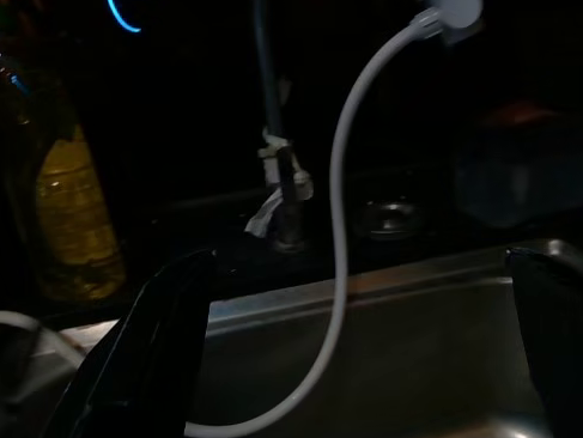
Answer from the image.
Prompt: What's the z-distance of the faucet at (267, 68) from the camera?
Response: 41.1 cm.

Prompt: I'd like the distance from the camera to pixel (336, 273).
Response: 43.7 cm.

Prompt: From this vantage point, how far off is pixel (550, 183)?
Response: 46.5 cm.

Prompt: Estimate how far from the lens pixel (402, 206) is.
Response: 50.6 cm.

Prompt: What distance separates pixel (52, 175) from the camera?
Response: 43.3 cm.

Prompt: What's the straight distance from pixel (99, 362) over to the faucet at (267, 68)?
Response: 37.1 cm.

